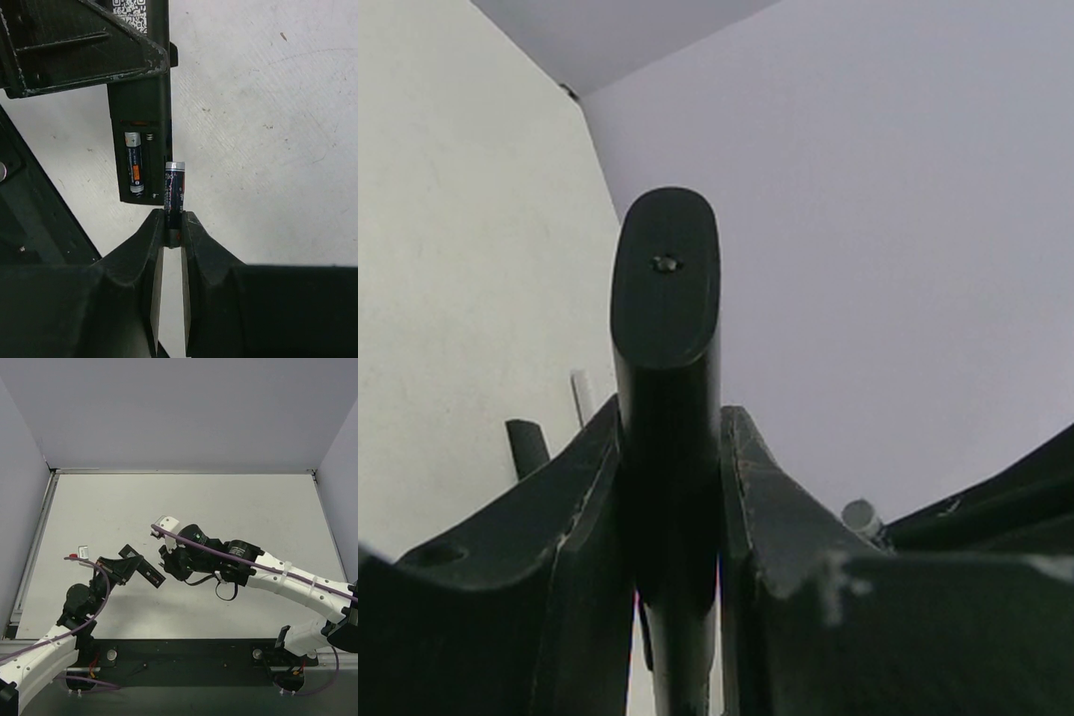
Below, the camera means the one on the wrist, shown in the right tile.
The direct distance between the remote at (665, 324) and point (776, 481) works out to 2.7cm.
The direct distance between point (688, 50) and point (693, 696) works out to 93.6cm.
The direct distance between point (638, 234) and point (787, 219) works out to 81.5cm.
